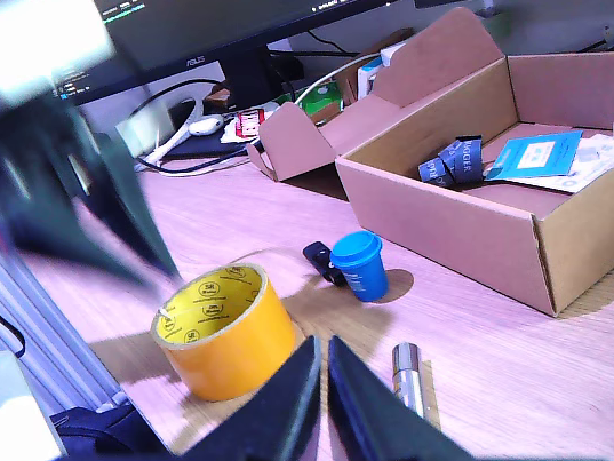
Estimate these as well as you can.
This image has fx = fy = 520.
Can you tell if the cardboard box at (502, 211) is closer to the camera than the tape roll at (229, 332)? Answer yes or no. Yes.
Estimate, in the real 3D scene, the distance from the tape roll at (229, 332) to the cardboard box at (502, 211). Somewhere around 17.2cm.
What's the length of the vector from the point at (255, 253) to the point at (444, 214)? 22.5cm
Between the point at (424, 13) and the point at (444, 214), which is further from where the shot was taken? The point at (424, 13).
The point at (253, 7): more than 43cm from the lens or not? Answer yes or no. Yes.
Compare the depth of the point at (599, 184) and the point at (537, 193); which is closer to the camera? The nearer one is the point at (599, 184).
